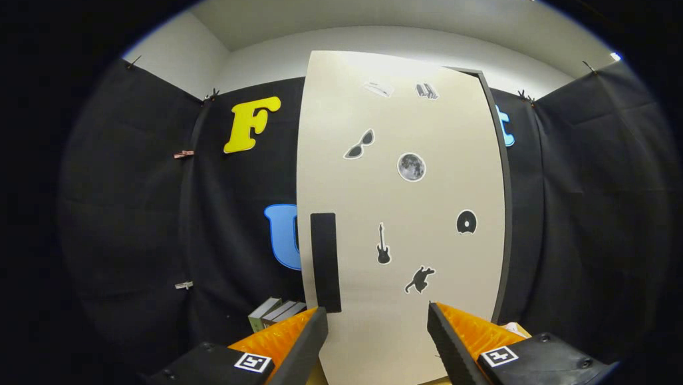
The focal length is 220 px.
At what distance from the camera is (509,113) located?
2.722 feet

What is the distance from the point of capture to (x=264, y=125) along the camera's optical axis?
0.87 m

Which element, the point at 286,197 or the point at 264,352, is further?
the point at 286,197

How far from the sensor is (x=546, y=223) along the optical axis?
71.5 centimetres

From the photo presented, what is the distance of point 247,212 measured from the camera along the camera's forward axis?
82.6 cm

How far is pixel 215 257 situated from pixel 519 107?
1757mm

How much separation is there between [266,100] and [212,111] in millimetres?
343

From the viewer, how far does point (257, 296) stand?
76.8 centimetres

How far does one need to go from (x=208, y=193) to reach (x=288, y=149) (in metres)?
0.42

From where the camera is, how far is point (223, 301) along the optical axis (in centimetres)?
77.1

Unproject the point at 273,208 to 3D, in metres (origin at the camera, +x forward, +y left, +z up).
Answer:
(0.825, 0.267, -0.067)

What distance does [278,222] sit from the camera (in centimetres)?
81.5

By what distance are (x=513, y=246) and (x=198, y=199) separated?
1.49m

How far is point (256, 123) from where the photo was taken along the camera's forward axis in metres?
0.88

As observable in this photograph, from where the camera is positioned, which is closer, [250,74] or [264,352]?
[264,352]

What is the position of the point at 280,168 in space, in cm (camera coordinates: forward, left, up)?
(83.0, 23.8, 10.9)

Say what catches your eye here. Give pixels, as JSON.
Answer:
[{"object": "moon sticker", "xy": [411, 167]}, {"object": "guitar sticker", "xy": [382, 248]}, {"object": "cabinet door", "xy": [402, 222]}]

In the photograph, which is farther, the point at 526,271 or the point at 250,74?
the point at 250,74
